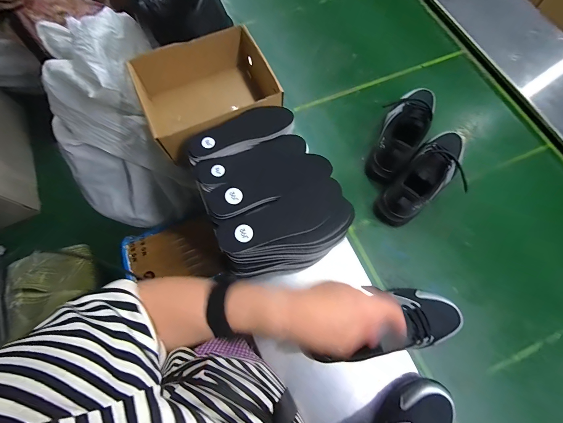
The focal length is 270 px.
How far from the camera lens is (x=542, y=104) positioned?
0.724 meters

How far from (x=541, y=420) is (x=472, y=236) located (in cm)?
33.7

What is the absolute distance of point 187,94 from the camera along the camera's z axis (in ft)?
2.056

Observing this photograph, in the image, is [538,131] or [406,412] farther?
[538,131]

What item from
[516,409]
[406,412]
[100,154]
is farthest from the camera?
[100,154]

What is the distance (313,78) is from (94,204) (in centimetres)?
69.9

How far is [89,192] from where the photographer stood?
0.742 m

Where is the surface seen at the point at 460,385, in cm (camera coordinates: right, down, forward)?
(32.1, 31.0, 47.6)

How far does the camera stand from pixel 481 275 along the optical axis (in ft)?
1.716

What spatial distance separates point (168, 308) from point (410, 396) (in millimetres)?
382

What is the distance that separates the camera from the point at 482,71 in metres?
0.684

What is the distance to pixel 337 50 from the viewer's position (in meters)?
0.722

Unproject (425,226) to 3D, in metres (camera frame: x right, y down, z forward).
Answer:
(0.307, 0.033, 0.568)

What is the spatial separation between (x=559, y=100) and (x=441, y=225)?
522mm

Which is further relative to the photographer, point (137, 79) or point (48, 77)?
point (48, 77)

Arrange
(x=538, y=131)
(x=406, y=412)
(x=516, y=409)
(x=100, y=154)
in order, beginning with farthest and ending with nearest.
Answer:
(x=100, y=154) > (x=538, y=131) > (x=516, y=409) > (x=406, y=412)

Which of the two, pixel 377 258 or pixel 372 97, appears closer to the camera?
pixel 377 258

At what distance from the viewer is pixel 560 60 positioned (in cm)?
67.3

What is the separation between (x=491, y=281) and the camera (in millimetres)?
517

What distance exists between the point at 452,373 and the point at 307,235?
367 mm

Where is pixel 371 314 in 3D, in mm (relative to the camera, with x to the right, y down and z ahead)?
(85, 97, 253)

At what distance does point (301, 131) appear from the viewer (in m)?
0.626

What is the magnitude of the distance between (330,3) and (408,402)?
3.168ft
